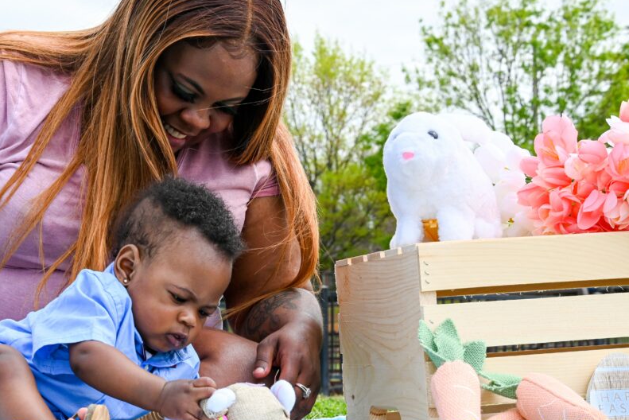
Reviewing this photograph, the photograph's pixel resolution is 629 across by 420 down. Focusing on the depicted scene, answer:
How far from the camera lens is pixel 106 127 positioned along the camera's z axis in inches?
101

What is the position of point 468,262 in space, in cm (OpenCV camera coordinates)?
(46, 16, 241)

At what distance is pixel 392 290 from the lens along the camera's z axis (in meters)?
2.53

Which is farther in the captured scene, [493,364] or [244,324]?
[244,324]

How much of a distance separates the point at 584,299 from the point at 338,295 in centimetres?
90

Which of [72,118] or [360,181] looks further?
[360,181]

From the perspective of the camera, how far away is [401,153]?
2713mm

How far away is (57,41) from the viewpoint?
9.24 feet

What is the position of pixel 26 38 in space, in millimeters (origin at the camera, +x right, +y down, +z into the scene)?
(-1009, -601, 2770)

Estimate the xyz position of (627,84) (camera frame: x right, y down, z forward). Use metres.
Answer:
(6.79, -2.72, 17.72)

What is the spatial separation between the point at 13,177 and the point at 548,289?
1.73 metres

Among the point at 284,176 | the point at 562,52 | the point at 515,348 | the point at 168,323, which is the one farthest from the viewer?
the point at 562,52

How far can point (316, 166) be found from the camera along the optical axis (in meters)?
20.5

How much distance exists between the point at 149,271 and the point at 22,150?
0.67 m

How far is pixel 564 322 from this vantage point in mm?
2510

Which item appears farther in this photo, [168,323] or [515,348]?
[515,348]

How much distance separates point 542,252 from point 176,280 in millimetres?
1123

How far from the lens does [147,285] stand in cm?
219

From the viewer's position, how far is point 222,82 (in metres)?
2.44

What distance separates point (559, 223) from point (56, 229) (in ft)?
5.36

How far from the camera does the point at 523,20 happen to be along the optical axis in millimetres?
18410

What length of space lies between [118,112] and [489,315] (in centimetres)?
132

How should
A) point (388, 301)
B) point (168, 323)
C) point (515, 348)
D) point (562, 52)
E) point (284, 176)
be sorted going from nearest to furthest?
point (168, 323) < point (388, 301) < point (284, 176) < point (515, 348) < point (562, 52)
